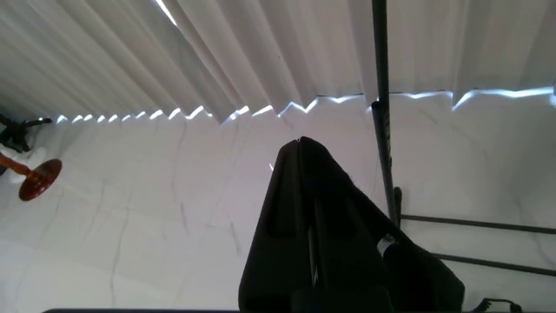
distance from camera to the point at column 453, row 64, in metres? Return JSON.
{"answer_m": 1.3}
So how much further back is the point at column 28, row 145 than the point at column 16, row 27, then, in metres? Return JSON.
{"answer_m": 0.9}
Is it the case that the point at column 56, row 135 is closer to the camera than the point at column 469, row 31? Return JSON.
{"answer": false}
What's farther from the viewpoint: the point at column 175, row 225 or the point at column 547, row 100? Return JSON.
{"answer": "point at column 175, row 225"}
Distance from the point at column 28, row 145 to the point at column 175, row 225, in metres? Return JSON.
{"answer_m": 2.1}
